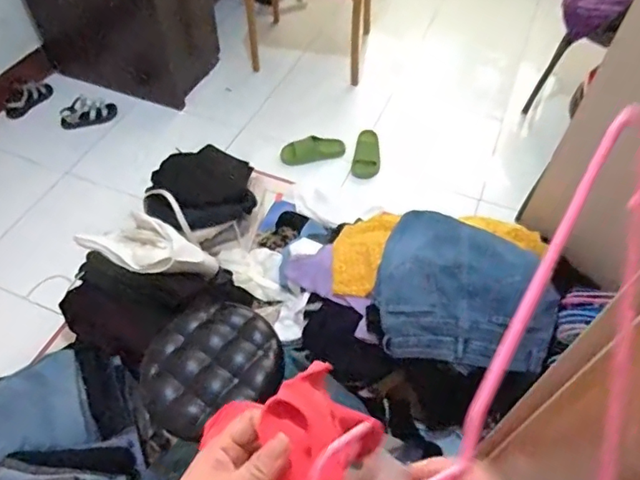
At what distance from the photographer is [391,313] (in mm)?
1148

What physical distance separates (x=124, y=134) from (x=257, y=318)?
1.14 metres

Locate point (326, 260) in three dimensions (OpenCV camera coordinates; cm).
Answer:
(1.8, 5.7, 135.1)

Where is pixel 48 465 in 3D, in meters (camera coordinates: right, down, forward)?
(-0.595, 0.494, 1.086)

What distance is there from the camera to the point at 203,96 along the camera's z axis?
2.07 meters

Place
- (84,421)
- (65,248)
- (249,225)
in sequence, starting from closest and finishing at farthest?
(84,421)
(249,225)
(65,248)

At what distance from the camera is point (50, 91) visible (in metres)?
2.00

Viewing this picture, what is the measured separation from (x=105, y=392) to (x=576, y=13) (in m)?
1.96

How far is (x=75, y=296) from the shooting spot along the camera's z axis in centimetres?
135.4

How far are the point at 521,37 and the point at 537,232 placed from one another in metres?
1.75

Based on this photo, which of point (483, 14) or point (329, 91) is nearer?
point (329, 91)

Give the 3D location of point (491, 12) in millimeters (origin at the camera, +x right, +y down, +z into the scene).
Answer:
(879, -1167, 2543)

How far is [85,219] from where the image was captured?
1.82 m

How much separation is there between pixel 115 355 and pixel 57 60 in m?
1.40

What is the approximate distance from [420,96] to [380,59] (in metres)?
0.37

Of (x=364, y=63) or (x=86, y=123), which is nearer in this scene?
(x=86, y=123)

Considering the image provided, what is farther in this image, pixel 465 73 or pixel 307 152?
pixel 465 73

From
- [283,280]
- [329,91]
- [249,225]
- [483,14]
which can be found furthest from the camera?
[483,14]

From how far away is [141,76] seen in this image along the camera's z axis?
206.3 centimetres

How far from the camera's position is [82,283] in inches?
53.30

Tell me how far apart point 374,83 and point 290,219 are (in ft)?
2.75

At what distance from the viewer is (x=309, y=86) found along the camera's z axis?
211.0 centimetres

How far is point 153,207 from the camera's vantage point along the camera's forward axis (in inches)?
58.10
